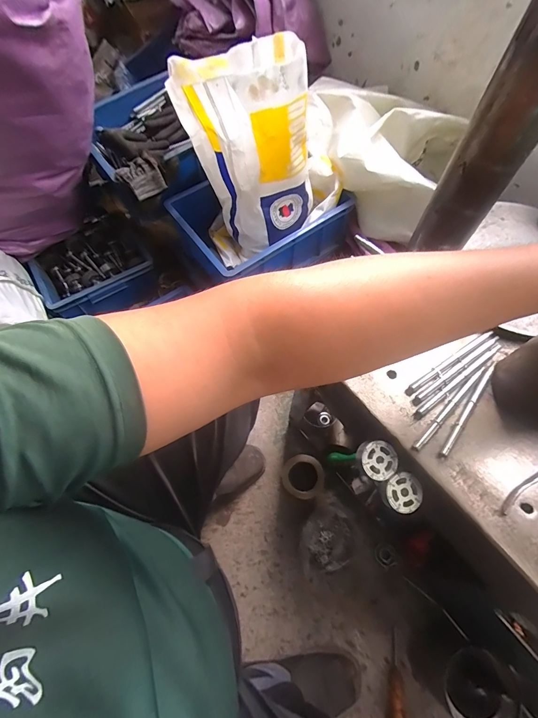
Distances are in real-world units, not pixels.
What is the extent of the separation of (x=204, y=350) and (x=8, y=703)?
201mm

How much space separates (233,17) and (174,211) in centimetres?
44.4

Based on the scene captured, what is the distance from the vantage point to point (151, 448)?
236mm

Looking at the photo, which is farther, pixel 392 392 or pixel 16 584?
pixel 392 392

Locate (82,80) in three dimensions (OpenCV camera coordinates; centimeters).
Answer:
(-32.5, -48.5, 60.9)

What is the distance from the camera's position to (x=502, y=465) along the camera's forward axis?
44.8 centimetres

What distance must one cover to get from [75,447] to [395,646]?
82.4 cm

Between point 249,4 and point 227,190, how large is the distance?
40.5 cm

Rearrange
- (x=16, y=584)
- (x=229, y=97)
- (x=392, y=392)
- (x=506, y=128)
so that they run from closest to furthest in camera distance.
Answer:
(x=16, y=584)
(x=506, y=128)
(x=392, y=392)
(x=229, y=97)

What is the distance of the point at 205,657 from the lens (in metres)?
0.317

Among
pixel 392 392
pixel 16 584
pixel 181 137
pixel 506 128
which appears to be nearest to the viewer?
pixel 16 584

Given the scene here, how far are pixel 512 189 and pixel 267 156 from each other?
62.1cm

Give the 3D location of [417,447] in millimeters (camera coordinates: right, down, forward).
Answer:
(190, 113, 447)

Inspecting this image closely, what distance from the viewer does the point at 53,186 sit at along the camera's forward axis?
0.760 meters

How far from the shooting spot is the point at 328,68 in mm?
1049

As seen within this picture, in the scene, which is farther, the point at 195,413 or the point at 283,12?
the point at 283,12

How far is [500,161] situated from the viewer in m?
0.329

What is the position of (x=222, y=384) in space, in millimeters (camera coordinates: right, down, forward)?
(-31, 17, 235)

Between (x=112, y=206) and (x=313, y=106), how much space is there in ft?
1.898

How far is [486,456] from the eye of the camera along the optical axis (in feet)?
1.487

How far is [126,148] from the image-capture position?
0.867 metres

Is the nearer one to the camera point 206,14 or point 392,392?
point 392,392

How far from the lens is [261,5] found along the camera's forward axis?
74.7 cm
